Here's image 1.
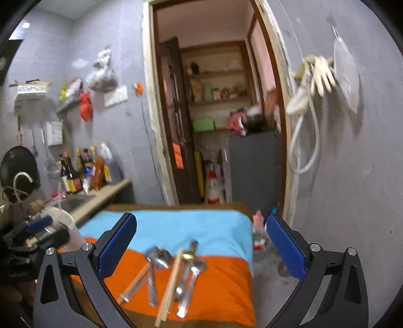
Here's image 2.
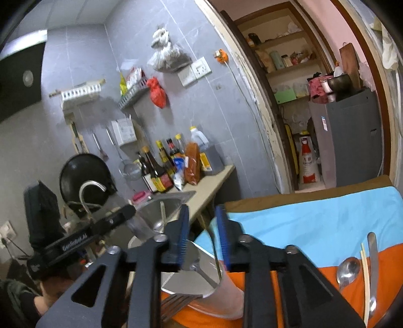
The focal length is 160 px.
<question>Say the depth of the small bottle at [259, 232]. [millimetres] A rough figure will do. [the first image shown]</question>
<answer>1100</answer>
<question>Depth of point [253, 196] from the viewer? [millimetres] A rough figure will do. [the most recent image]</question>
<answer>803</answer>
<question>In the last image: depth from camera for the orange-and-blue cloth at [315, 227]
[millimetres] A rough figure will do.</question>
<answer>217</answer>
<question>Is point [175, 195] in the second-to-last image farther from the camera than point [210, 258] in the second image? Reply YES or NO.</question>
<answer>YES.</answer>
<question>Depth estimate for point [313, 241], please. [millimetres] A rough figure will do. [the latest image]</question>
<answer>200</answer>
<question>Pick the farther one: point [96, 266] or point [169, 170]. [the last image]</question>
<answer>point [169, 170]</answer>
